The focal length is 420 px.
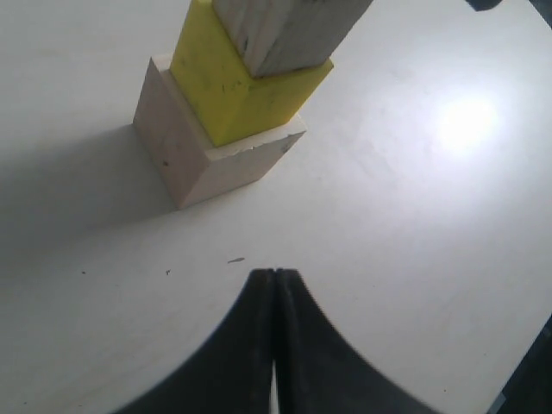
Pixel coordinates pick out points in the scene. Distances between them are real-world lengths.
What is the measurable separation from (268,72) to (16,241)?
0.185 m

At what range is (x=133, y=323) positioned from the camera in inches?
10.61

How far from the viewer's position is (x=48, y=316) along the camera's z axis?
252 mm

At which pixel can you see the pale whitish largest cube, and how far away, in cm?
(208, 159), 25.0 cm

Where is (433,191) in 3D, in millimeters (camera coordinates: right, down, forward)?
(166, 5, 445)

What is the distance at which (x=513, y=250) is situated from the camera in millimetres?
461

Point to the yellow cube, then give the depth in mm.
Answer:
(234,90), 219 mm

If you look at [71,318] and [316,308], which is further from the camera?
[71,318]

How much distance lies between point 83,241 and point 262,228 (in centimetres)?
13.0

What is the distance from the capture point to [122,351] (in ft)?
0.856

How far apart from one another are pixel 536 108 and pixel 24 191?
2.105ft

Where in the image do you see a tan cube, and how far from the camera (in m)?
[276, 35], 0.186 m

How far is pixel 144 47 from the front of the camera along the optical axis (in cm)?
36.1

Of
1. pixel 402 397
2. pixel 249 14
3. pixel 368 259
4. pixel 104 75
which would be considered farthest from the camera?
pixel 368 259

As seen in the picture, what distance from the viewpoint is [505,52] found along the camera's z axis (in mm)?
641

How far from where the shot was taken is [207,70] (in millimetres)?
231

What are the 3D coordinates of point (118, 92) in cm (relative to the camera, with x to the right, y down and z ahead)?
(-12.1, -7.4, 33.3)

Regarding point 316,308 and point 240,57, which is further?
point 240,57

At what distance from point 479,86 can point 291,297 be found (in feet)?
1.859

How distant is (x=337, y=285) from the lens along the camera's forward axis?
34.7 centimetres
